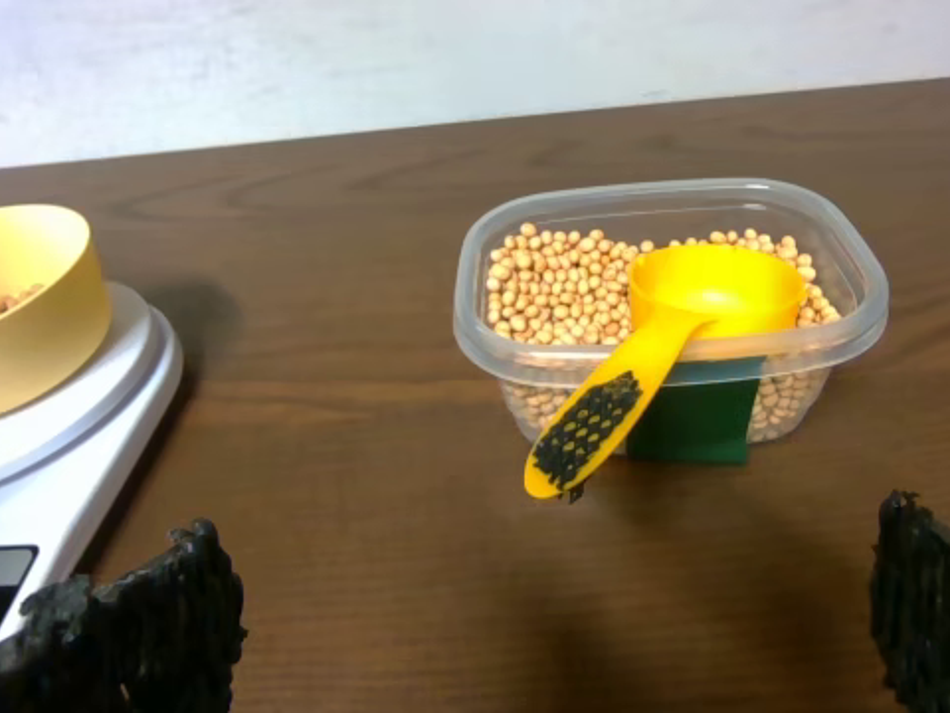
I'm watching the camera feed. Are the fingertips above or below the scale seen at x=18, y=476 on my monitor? below
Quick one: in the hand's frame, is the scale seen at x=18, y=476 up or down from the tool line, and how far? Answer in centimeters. down 8.2
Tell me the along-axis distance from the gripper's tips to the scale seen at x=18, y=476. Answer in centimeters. 14.2
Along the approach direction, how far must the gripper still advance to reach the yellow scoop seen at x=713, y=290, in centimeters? 17.7
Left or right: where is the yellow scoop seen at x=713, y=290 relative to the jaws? right
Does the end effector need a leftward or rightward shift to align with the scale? left
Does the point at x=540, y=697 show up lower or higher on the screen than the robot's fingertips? lower
